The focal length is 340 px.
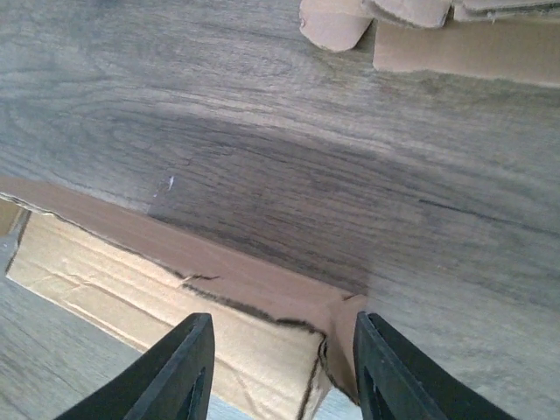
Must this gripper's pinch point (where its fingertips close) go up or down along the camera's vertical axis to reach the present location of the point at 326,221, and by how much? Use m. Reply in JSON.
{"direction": "up", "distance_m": 0.026}

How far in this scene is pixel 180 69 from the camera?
30.2 cm

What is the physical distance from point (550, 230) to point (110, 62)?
383mm

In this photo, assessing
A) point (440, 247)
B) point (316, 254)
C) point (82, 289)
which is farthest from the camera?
point (316, 254)

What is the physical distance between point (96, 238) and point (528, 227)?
0.763 ft

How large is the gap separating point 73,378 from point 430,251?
285 mm

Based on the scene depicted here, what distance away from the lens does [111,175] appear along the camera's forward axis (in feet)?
0.991

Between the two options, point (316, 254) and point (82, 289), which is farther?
point (316, 254)

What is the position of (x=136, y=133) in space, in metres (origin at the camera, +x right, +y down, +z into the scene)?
(-0.127, -0.068, 0.303)

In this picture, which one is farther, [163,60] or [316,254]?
[163,60]

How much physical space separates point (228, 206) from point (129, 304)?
11.8 cm

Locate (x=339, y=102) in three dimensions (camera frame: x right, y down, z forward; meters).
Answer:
(0.044, -0.078, 0.247)

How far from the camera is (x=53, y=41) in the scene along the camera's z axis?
1.213 ft

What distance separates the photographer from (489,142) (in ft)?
0.685

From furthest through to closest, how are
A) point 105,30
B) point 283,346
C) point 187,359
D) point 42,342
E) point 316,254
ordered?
point 105,30 > point 42,342 > point 316,254 > point 283,346 > point 187,359

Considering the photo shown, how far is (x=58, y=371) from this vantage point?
0.277m

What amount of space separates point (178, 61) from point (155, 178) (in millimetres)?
109

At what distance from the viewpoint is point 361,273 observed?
217mm

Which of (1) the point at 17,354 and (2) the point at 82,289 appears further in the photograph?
(1) the point at 17,354

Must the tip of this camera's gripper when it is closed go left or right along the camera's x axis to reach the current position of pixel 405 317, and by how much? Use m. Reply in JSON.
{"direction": "right", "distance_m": 0.075}

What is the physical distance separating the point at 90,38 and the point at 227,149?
0.219m

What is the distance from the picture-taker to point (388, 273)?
0.212 meters

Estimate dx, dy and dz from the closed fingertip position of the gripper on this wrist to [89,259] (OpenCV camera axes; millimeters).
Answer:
(-95, -10, 72)

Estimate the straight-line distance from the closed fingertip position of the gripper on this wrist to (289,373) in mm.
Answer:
40

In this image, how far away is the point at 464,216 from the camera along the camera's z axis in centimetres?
20.5

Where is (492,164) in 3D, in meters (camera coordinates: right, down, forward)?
(0.130, -0.027, 0.205)

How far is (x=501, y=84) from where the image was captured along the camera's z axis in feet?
0.699
